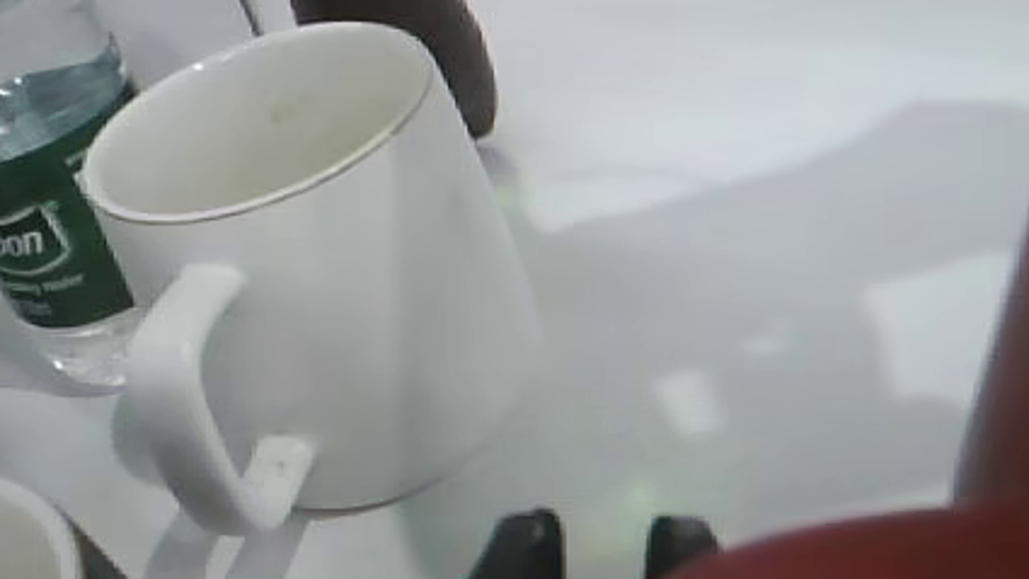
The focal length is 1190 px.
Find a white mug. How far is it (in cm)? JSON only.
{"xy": [320, 260], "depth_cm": 23.6}
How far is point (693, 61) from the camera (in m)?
0.399
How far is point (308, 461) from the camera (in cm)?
25.6
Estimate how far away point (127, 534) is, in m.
0.284
